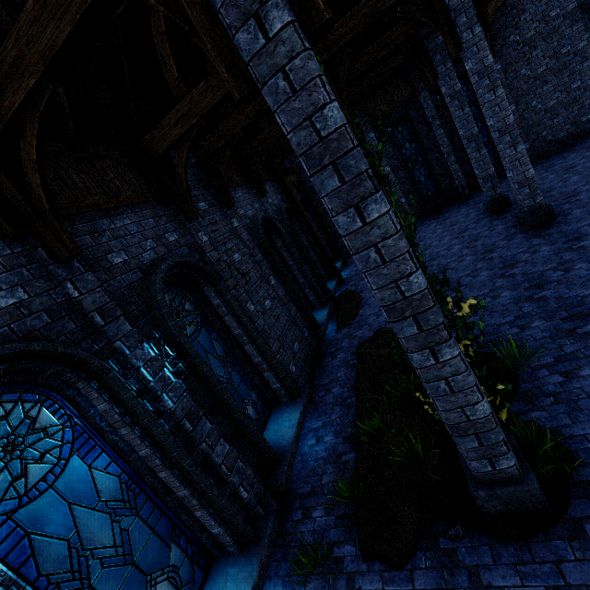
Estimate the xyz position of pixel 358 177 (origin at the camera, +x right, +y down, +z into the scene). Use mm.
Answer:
(530, -986, 2475)

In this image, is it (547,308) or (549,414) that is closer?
(549,414)

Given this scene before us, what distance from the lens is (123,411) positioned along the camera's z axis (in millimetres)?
3666

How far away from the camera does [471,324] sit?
3.06 metres

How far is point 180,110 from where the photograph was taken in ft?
18.0

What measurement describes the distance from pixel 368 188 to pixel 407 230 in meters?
0.65

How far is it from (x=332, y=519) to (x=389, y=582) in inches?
47.2

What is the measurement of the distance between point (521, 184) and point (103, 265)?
428 inches

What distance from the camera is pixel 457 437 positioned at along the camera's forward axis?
10.8 ft

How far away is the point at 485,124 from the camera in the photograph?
49.0ft

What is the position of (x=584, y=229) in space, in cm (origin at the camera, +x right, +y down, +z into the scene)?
(751, -171, 764)

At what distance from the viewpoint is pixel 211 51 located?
245cm

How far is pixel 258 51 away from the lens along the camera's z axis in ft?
7.47

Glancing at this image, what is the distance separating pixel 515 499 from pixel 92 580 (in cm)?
470

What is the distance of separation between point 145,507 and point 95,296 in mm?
2847

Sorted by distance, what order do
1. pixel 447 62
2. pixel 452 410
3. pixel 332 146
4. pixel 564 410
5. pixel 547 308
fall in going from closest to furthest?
pixel 332 146
pixel 452 410
pixel 564 410
pixel 547 308
pixel 447 62

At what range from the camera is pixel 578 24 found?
12.6m

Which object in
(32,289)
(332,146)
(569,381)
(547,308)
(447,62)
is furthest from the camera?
(447,62)

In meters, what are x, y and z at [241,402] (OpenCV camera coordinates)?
(-1.11, 2.25, 6.18)

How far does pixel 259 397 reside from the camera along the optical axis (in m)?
6.72

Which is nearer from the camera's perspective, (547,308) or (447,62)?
(547,308)

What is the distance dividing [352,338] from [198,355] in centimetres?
570

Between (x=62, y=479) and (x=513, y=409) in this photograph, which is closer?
(x=62, y=479)
